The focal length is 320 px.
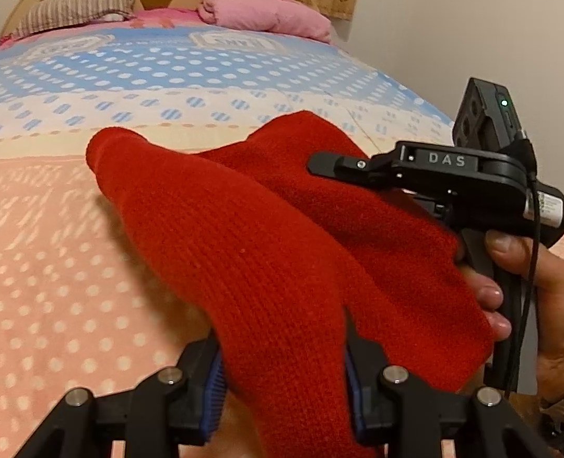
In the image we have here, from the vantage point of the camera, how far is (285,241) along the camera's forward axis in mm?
110

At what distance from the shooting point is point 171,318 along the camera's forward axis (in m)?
0.202

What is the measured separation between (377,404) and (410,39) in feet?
7.450

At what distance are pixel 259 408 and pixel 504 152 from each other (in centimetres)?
19.6

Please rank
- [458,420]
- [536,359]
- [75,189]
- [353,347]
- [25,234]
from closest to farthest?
[458,420] < [353,347] < [536,359] < [25,234] < [75,189]

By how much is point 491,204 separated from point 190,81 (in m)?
0.561

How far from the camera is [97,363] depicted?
167 millimetres

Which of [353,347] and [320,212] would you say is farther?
[320,212]

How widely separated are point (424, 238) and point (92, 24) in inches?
61.74

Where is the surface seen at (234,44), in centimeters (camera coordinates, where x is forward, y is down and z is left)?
(88.1, -58.2, 14.8)

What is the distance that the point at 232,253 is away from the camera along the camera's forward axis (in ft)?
0.344

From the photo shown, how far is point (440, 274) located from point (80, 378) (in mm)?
226

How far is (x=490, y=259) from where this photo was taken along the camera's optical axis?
17.7 centimetres

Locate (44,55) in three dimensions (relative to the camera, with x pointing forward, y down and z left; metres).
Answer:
(0.652, -0.525, 0.712)

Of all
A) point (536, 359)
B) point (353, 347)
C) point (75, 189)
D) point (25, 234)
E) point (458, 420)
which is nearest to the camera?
point (458, 420)

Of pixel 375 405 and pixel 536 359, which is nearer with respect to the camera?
pixel 375 405

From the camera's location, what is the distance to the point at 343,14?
1602 millimetres

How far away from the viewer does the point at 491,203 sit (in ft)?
0.529

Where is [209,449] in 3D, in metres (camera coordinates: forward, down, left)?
(0.145, 0.124, 0.041)

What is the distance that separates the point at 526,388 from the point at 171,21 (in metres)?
1.463

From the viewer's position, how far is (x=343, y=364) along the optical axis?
0.085 meters

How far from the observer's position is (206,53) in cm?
71.9
